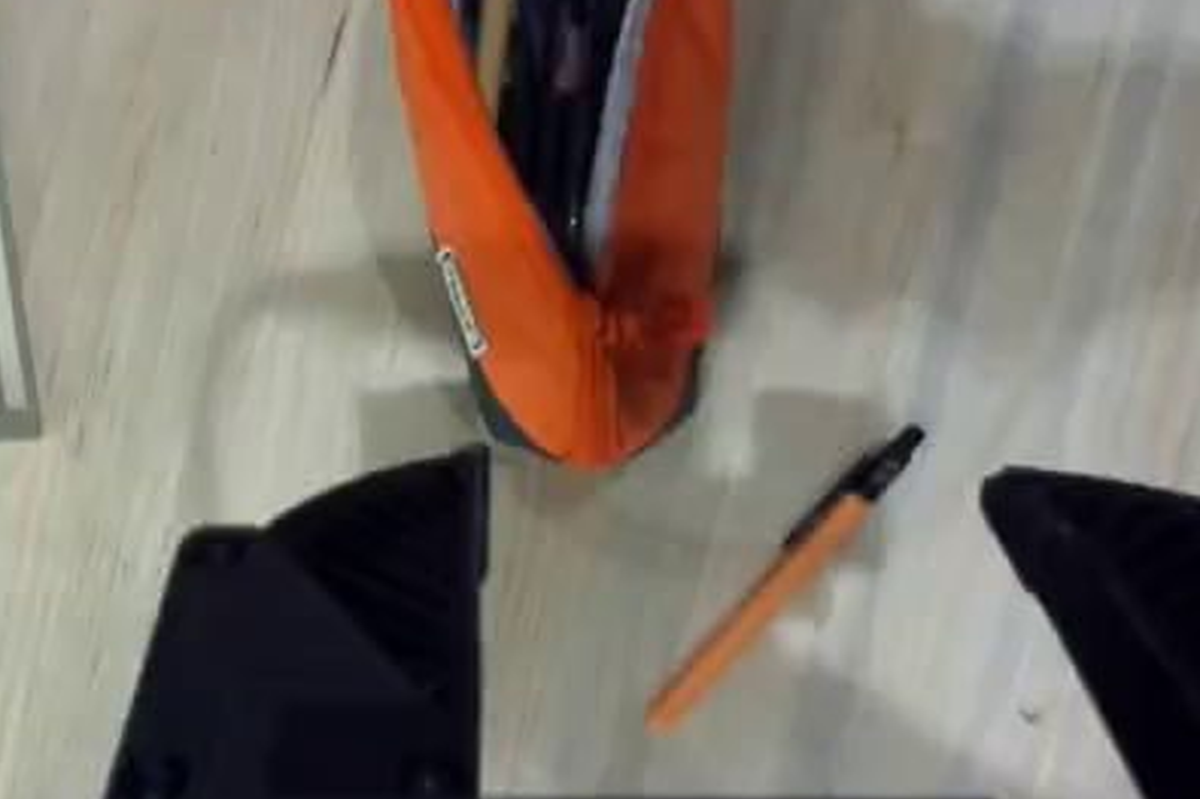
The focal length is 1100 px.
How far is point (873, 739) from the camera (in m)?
0.413
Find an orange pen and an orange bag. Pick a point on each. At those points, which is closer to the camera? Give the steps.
Orange pen: pixel (824, 527), depth ~ 40.3 cm
Orange bag: pixel (581, 344), depth ~ 32.3 cm
Compare the depths: 32.3 < 40.3
Closer: orange bag
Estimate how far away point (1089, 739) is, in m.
0.411
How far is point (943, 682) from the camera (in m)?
0.412
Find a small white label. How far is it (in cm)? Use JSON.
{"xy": [448, 259], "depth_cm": 35.6}
